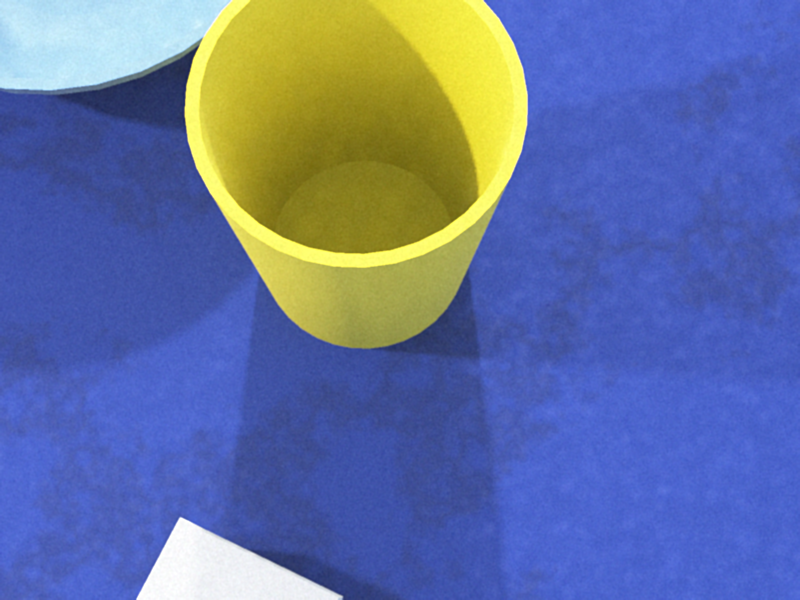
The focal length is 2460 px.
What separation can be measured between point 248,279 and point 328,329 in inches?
1.45

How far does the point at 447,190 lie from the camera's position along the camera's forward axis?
0.652m

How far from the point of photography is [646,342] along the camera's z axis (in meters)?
0.653

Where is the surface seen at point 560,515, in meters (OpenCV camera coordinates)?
(0.042, 0.056, 0.639)

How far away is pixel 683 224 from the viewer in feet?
2.177

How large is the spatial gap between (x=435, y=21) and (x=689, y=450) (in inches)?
5.42

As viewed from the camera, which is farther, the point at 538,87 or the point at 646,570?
the point at 538,87

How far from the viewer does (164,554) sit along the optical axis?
0.604 meters

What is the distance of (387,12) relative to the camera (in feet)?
1.947

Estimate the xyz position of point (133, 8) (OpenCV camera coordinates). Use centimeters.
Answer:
(-7.4, -8.1, 67.8)

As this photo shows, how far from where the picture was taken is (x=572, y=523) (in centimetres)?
63.8

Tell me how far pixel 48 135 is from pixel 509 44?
0.528 ft

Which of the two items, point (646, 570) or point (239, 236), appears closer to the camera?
point (239, 236)

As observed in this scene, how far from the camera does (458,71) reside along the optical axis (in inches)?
23.60

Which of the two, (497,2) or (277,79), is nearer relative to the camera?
(277,79)

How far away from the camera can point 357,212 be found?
0.661m

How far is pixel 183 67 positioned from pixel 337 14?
94 millimetres

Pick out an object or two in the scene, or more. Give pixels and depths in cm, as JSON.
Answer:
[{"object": "cup", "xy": [358, 151], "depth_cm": 66.0}]
